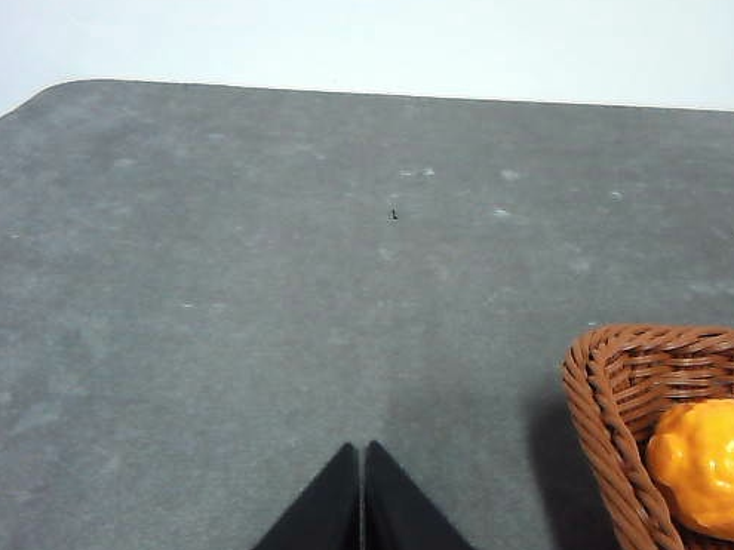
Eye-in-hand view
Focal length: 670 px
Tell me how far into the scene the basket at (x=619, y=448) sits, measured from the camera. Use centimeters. 22 cm
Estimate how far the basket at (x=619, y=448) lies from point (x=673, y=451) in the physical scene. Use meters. 0.03 m
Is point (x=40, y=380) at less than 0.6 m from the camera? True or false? true
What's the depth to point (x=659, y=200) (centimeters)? 53 cm
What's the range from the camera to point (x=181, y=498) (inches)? 10 in
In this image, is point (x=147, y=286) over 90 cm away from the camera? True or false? false
